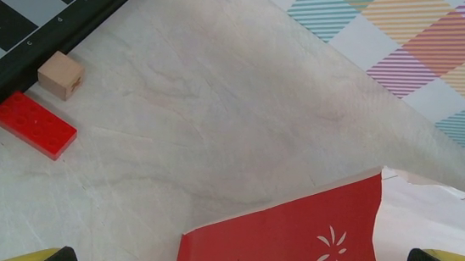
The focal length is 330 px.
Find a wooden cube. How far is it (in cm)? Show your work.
Pixel: (62, 75)
Opposite edges: (49, 90), (71, 58)
Apparent size = √((71 - 49)² + (90 - 58)²) = 39 px
True size ≈ 3.8 cm
Depth = focal length · true size / apparent size = 330 · 3.8 / 39 = 32.2 cm
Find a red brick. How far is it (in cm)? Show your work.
Pixel: (35, 124)
Opposite edges: (23, 140), (45, 108)
Apparent size = √((45 - 23)² + (140 - 108)²) = 39 px
True size ≈ 3.4 cm
Depth = focal length · true size / apparent size = 330 · 3.4 / 39 = 28.8 cm
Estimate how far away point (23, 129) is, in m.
0.29
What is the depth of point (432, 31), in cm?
48.9
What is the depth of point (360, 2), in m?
0.49
